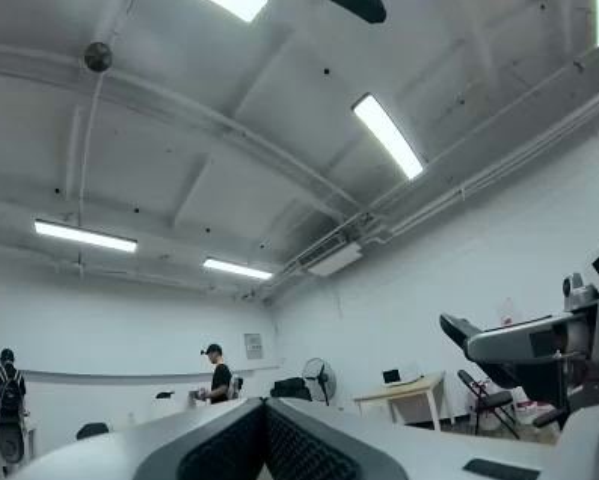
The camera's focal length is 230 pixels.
Query: Taking depth into account, what's the distance between the spot at pixel [340, 369] and the spot at pixel [82, 415] in metres? A rough figure will do. Format: JSON
Result: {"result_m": 4.5}
Query: Compare the spot at pixel [272, 263] with the spot at pixel [82, 415]: which one is closer to the camera? Format: JSON
Result: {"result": "spot at pixel [82, 415]"}
Query: For this image, is the spot at pixel [340, 369] less than 2 metres away from the camera? Format: JSON
Result: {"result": false}
